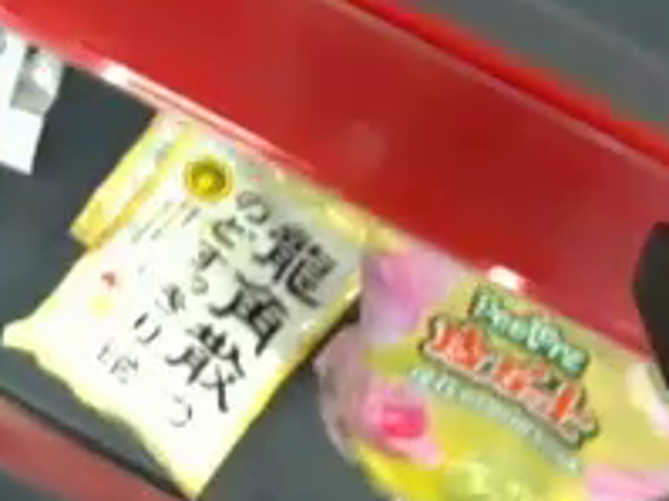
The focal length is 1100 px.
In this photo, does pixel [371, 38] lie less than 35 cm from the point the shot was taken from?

Yes.

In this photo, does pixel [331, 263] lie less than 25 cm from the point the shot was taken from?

No.

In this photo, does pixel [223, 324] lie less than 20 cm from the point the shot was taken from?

No.

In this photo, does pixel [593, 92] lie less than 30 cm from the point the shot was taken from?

Yes.

